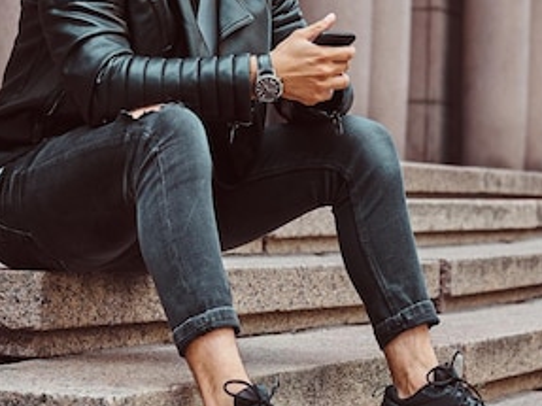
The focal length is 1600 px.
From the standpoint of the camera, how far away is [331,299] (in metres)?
4.81

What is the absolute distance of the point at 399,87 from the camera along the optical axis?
10298 mm

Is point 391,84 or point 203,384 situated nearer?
point 203,384

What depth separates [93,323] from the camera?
12.4 feet

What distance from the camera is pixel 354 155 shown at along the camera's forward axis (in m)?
3.75

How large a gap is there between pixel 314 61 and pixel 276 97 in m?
0.12

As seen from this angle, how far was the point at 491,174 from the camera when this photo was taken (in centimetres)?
921

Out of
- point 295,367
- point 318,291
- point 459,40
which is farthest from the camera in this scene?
point 459,40

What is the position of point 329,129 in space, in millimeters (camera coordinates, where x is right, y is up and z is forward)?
(139, 175, 3786)

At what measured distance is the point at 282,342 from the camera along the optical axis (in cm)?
435

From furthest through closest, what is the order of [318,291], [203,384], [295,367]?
[318,291] > [295,367] > [203,384]

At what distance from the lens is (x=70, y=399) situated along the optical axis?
3108 mm

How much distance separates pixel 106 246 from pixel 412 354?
750 mm

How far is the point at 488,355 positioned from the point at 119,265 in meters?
1.39

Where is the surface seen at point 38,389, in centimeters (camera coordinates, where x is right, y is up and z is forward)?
(-46, -37, 316)

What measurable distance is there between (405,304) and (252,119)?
552 millimetres

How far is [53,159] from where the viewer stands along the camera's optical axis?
3.51m

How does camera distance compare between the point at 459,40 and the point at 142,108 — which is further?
the point at 459,40

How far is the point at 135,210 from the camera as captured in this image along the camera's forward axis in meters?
3.41

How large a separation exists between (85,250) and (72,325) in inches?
9.9

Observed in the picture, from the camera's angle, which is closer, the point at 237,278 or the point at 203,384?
the point at 203,384

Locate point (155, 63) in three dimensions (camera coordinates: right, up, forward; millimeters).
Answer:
(-249, 301, 3437)

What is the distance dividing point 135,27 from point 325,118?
0.50 meters
